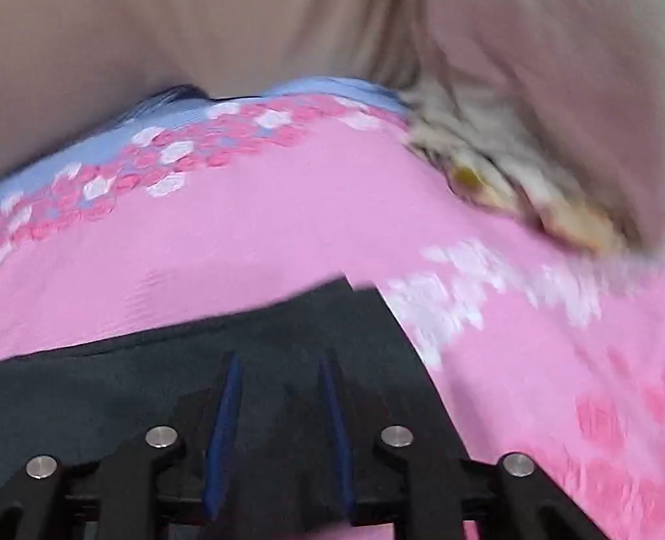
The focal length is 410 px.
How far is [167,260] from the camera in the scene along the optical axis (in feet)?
0.86

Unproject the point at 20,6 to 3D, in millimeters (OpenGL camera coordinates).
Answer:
(-298, 263, -245)

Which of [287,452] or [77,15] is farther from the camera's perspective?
[77,15]

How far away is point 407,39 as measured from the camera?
1.333 feet

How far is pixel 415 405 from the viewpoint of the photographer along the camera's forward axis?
17.6cm

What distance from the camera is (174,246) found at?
0.894 ft

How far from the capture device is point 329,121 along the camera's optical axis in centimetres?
35.9

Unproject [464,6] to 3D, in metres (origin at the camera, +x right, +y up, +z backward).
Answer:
(0.115, 0.210, -0.266)

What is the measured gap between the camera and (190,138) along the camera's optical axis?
1.219 ft

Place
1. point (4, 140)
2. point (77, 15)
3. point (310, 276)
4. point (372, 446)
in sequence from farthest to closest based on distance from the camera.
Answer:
point (4, 140) > point (77, 15) > point (310, 276) > point (372, 446)

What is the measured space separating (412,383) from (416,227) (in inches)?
4.51

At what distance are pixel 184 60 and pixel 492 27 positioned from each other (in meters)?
0.31

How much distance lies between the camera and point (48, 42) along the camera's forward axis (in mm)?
293

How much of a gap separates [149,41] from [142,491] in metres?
0.43

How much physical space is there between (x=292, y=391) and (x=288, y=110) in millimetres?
290

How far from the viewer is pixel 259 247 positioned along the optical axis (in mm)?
264

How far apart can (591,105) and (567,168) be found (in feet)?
0.25

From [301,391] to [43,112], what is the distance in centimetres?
43.8

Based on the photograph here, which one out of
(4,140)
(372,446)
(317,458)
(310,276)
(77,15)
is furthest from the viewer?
(4,140)

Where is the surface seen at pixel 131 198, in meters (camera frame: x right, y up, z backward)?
(-0.177, 0.063, -0.323)

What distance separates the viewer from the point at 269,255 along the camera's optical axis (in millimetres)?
258

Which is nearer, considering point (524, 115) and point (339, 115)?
point (524, 115)
